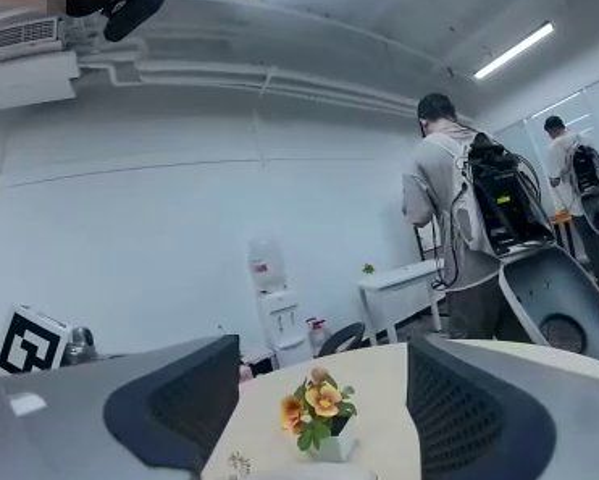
What's the distance to pixel (362, 181) from the camera position? 9.3 ft
How far from the camera would you say pixel (254, 370) is? 4.9 ft
Give the depth of pixel (255, 340) relative to the camera. 6.9 ft
Would you say pixel (178, 303) sits under 3 ft away from the camera? nope
Quick one: pixel (226, 257) or pixel (323, 256), which is farther out from the camera? pixel (323, 256)
How far does pixel (244, 113) lie from the point of view of this shot? 7.8 ft
